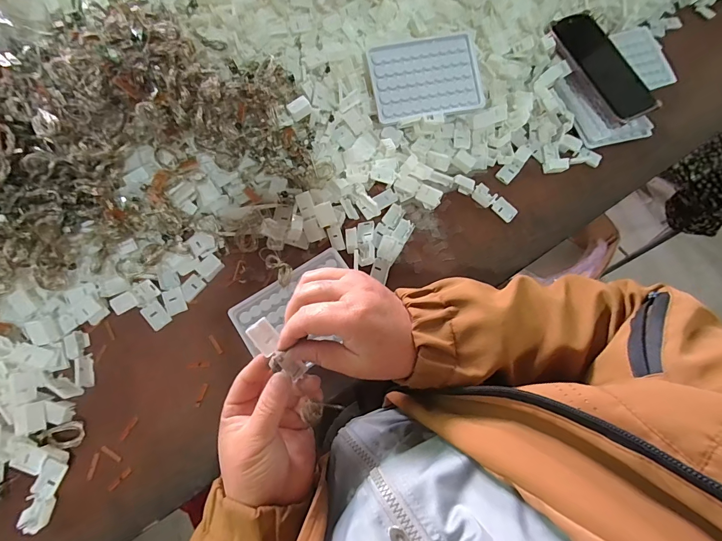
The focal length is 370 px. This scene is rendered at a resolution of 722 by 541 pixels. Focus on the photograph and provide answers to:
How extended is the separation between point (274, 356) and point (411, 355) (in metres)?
0.105

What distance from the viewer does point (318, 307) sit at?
0.258 m

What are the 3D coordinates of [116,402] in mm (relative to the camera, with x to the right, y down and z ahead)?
(-236, 128, 355)

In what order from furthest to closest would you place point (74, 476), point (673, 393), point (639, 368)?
1. point (74, 476)
2. point (639, 368)
3. point (673, 393)

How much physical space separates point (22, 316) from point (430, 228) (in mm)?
428

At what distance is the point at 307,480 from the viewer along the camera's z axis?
0.944 ft

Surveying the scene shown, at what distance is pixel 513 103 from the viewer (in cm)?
46.3

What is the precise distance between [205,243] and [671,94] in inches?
25.32

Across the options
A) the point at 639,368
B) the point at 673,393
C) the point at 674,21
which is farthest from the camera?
the point at 674,21

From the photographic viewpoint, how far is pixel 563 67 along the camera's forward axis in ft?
1.577

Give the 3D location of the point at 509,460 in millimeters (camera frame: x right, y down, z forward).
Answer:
(87, 111, 214)

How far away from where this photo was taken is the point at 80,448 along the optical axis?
1.109 ft

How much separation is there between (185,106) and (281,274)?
7.43 inches

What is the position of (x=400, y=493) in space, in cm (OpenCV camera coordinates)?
(2.5, 14.1, 23.1)

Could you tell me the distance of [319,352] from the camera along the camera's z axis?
0.271 metres

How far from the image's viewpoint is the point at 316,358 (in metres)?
0.272

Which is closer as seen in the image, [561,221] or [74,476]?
[74,476]

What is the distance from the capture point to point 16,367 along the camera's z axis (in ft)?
1.098

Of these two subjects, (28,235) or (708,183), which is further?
(708,183)

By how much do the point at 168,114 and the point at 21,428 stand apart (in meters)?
0.315

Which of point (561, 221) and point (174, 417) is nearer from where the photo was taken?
point (174, 417)

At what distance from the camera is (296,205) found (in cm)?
41.1

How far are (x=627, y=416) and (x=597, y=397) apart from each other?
0.059 ft
